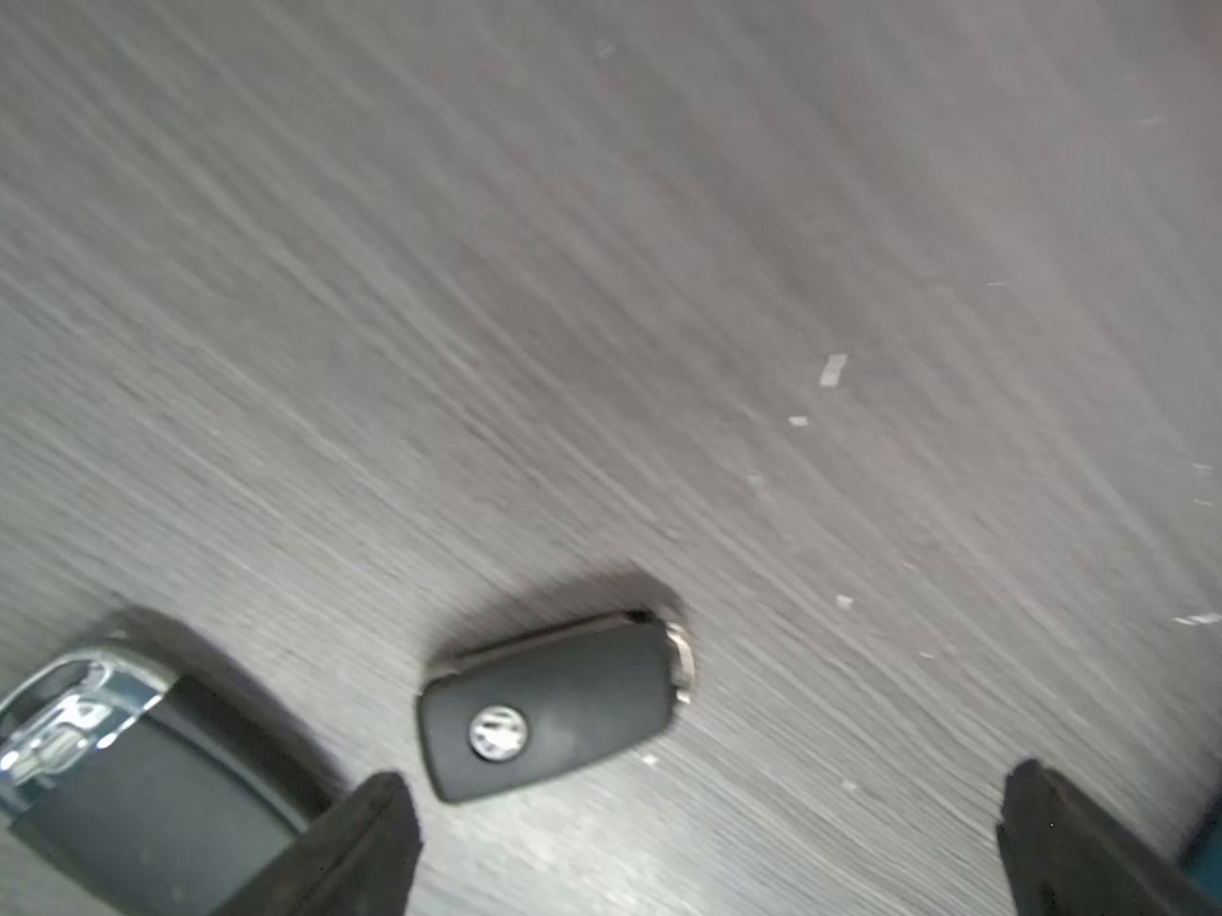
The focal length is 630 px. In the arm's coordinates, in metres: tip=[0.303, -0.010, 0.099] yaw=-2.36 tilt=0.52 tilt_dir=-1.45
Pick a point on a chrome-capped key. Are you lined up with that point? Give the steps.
Chrome-capped key: at (105, 758)
Going straight down, the gripper lands at: (607, 650)
Gap right in the picture: about -0.105 m
Gap up in the picture: about -0.011 m
Picture right, in the arm's axes = (cos(yaw), sin(yaw)) = (cos(-2.36), sin(-2.36)) = (-0.710, -0.704)
Picture up, in the arm's axes = (-sin(yaw), cos(yaw)) = (0.704, -0.710)
Move = gap right * picture right + gap up * picture up = -0.105 * (-0.710, -0.704) + (-0.011) * (0.704, -0.710) = (0.067, 0.082) m
Goal = tip + move = (0.303, -0.010) + (0.067, 0.082) = (0.370, 0.072) m
Distance to move = sqrt(0.067^2 + 0.082^2) = 0.106 m
Lined up (within 0.02 m)? 0.106 >= 0.02, so no
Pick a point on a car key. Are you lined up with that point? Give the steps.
Car key: at (554, 706)
Going straight down, the gripper lands at: (607, 650)
Gap right in the picture: about -0.014 m
Gap up in the picture: about -0.011 m
Picture right, in the arm's axes = (cos(yaw), sin(yaw)) = (cos(-2.36), sin(-2.36)) = (-0.710, -0.704)
Picture up, in the arm's axes = (-sin(yaw), cos(yaw)) = (0.704, -0.710)
Move = gap right * picture right + gap up * picture up = -0.014 * (-0.710, -0.704) + (-0.011) * (0.704, -0.710) = (0.002, 0.018) m
Goal = tip + move = (0.303, -0.010) + (0.002, 0.018) = (0.305, 0.008) m
Distance to move = sqrt(0.002^2 + 0.018^2) = 0.018 m
Lined up (within 0.02 m)? 0.018 < 0.02, so yes
